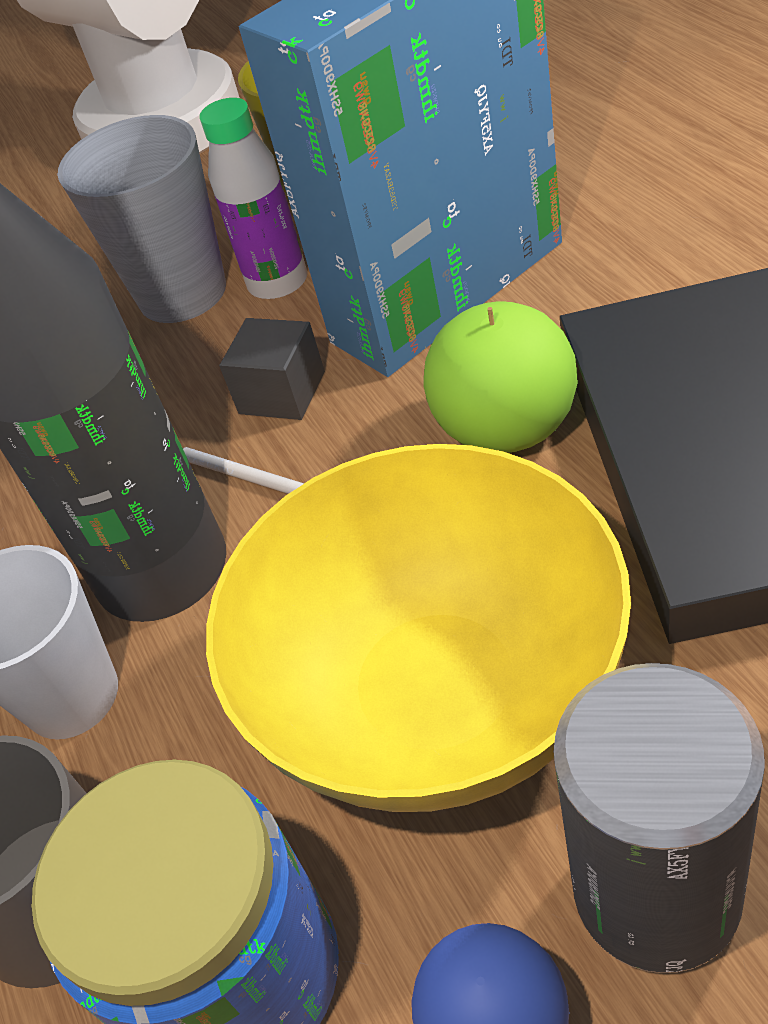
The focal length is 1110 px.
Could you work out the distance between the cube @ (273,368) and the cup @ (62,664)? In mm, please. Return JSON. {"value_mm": 218}
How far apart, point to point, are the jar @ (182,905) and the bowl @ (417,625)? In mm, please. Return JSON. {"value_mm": 213}
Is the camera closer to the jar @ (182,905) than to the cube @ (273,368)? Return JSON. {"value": true}
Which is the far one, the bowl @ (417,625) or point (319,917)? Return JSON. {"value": "bowl @ (417,625)"}
